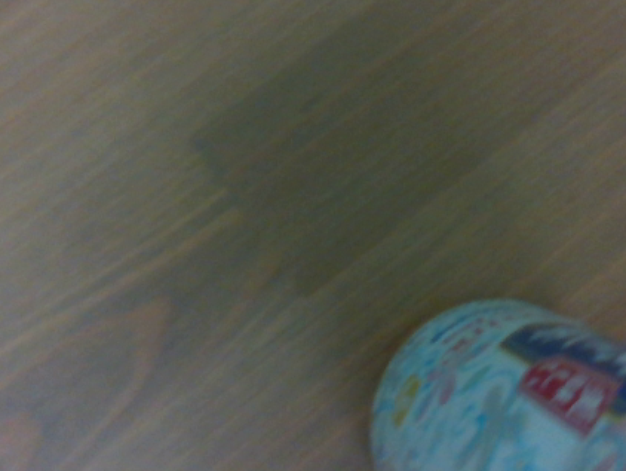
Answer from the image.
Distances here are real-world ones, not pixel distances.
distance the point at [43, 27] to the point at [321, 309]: 0.090 metres.
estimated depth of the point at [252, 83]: 0.211 metres.
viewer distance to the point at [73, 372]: 0.209 metres.
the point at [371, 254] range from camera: 0.214 metres.
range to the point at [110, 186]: 0.209 metres.
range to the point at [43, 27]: 0.207 metres.
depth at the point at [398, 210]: 0.215 metres.
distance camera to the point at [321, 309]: 0.214 metres.
